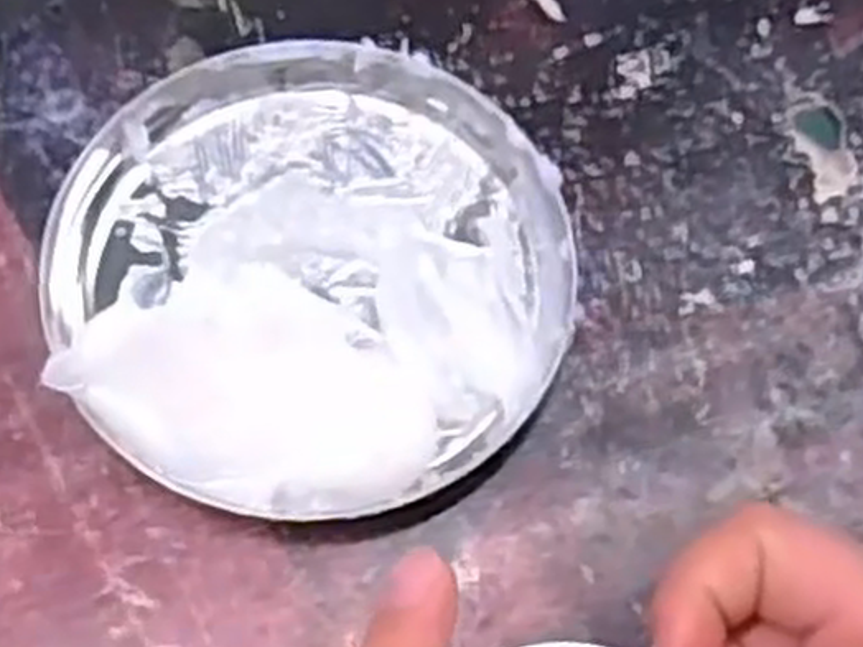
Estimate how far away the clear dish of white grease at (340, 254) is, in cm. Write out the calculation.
Edge pixels: (39, 281), (577, 281)
True size ≈ 13.3 cm
Size in the image = 577 − 39 = 538 px
Focal length ≈ 1260 px
Depth = focal length × true size ÷ size in the image = 1260 × 13.3 ÷ 538 = 31.1 cm
